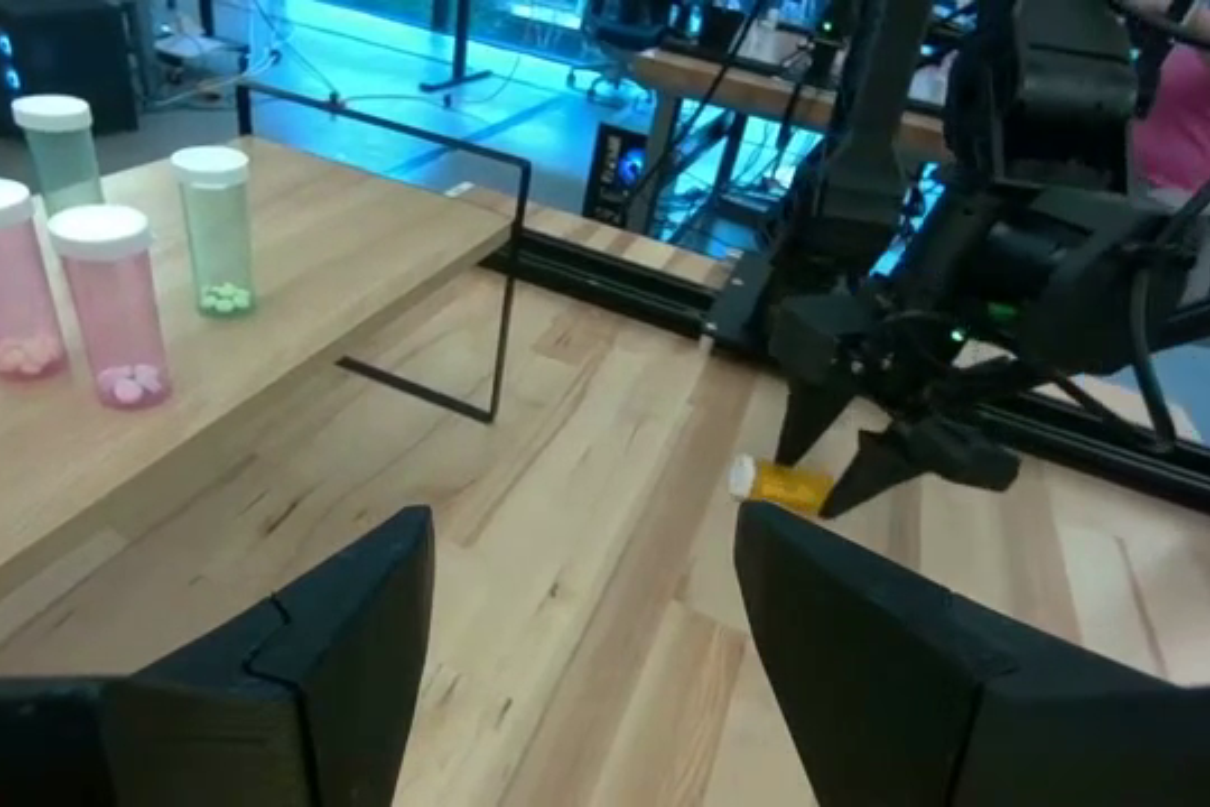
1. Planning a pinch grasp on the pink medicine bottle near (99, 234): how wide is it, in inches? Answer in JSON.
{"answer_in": 1.0}
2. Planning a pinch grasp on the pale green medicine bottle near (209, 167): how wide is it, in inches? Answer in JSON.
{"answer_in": 0.9}
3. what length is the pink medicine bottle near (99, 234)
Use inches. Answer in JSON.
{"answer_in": 2.6}
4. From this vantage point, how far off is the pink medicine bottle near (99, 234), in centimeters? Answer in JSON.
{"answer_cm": 20.8}
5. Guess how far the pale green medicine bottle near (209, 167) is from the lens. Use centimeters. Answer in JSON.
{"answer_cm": 26.6}
